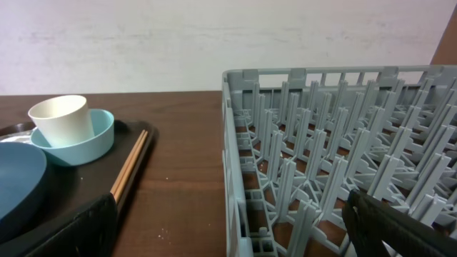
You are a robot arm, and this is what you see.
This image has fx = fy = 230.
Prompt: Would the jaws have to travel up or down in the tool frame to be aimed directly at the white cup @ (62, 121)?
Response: down

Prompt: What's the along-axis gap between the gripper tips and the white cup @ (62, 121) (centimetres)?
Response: about 22.3 cm

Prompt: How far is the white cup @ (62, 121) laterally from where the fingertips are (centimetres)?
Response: 23.1 cm to the left

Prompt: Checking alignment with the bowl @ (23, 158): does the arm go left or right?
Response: left

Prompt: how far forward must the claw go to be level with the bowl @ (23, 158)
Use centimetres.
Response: about 20.4 cm

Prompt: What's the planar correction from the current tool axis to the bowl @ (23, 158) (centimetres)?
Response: 29.0 cm to the left / 10.4 cm down

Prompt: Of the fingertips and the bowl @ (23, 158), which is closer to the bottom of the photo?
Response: the fingertips

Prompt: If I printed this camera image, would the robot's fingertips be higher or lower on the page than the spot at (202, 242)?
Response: higher

